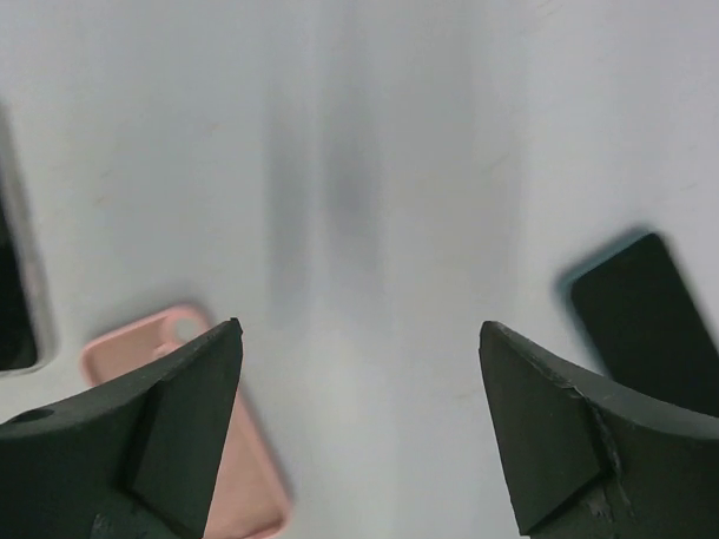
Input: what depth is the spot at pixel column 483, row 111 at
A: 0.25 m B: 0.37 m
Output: A
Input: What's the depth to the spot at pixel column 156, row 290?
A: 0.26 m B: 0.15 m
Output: A
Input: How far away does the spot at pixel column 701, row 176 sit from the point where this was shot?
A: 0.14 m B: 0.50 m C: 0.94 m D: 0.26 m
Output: D
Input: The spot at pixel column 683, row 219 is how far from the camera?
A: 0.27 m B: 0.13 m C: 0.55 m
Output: A
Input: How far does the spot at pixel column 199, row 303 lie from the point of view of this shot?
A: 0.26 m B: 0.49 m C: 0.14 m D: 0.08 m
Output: A
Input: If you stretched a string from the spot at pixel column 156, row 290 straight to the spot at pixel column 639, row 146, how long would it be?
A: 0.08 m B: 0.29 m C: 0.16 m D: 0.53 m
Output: B
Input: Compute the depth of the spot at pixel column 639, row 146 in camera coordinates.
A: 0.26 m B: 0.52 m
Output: A
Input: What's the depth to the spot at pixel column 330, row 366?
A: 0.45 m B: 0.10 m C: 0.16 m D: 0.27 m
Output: D
